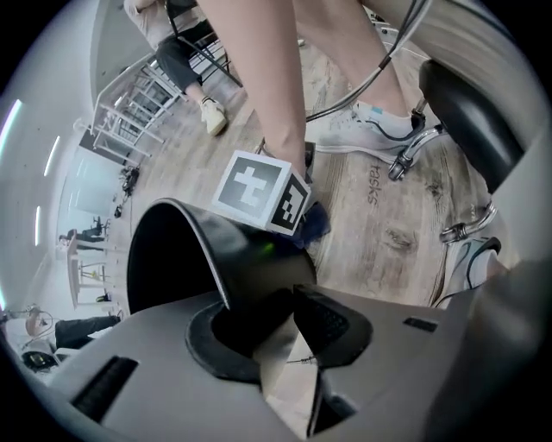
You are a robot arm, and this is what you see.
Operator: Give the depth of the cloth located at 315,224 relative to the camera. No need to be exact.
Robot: Its depth is about 27 cm.
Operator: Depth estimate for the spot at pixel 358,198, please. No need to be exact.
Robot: Maybe 27 cm.
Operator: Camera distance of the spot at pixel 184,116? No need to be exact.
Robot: About 89 cm.
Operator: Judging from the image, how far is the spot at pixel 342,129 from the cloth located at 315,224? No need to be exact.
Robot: My estimate is 22 cm.
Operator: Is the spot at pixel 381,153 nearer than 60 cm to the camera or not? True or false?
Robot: True
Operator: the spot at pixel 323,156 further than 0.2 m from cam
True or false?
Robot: True
